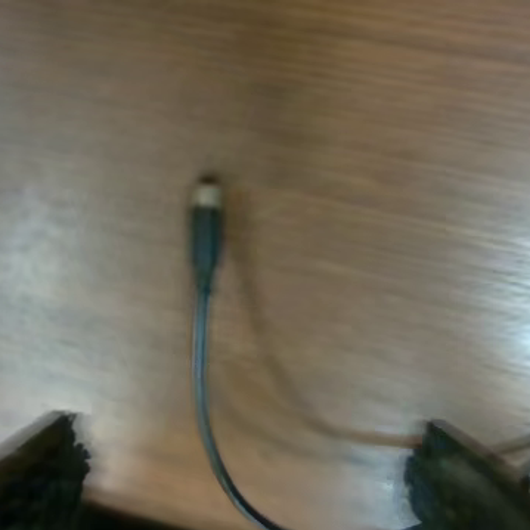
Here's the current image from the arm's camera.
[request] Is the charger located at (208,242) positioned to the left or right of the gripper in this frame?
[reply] Left
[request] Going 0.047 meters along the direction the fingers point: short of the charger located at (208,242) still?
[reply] Yes
